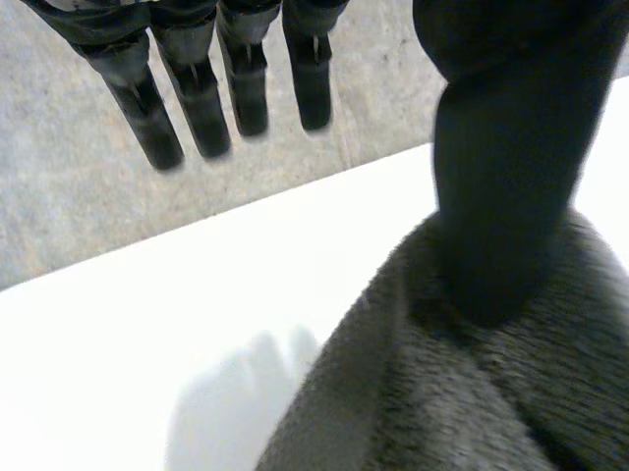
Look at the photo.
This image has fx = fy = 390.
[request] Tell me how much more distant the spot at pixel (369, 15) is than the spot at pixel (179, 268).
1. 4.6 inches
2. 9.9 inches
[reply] 1
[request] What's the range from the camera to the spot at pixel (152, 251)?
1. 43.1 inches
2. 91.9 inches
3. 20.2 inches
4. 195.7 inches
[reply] 3
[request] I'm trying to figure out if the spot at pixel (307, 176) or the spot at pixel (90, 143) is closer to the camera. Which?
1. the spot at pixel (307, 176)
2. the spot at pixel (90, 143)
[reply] 2
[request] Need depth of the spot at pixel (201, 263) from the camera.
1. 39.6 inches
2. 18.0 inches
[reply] 2
